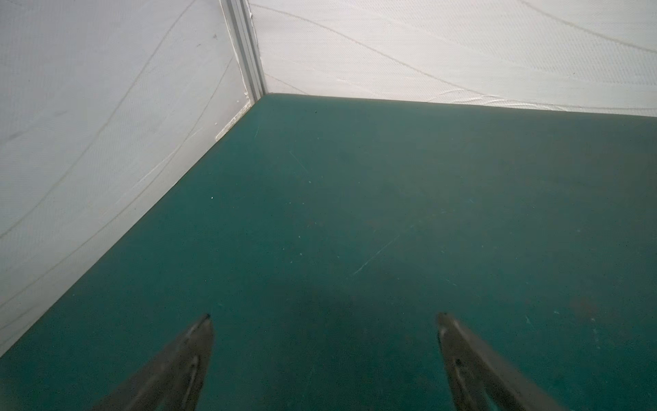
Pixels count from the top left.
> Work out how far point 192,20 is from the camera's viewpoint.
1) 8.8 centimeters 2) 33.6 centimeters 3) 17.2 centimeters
2) 33.6 centimeters
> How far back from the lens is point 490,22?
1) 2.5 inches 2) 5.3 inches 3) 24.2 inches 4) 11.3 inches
4) 11.3 inches
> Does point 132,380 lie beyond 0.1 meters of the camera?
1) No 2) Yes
1) No
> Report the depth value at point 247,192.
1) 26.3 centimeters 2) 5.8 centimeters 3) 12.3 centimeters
1) 26.3 centimeters
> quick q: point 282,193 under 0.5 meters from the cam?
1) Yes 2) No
1) Yes
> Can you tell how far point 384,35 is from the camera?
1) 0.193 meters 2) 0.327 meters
2) 0.327 meters
